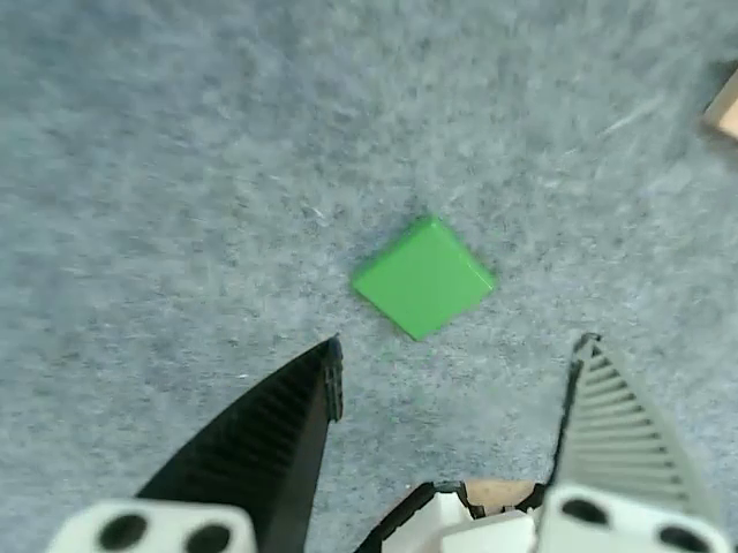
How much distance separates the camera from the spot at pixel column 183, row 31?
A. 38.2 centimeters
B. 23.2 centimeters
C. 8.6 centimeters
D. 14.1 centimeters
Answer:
D. 14.1 centimeters
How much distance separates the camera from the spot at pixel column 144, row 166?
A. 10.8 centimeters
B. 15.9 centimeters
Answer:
B. 15.9 centimeters
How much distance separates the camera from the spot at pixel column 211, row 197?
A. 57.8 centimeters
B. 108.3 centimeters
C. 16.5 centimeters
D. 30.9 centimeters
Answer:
C. 16.5 centimeters
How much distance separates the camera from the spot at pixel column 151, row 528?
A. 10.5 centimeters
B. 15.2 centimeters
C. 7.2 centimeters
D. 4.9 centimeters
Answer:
C. 7.2 centimeters
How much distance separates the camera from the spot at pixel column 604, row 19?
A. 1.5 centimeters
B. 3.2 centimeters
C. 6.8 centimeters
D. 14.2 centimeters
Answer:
D. 14.2 centimeters
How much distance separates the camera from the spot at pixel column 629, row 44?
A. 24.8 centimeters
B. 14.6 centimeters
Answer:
B. 14.6 centimeters
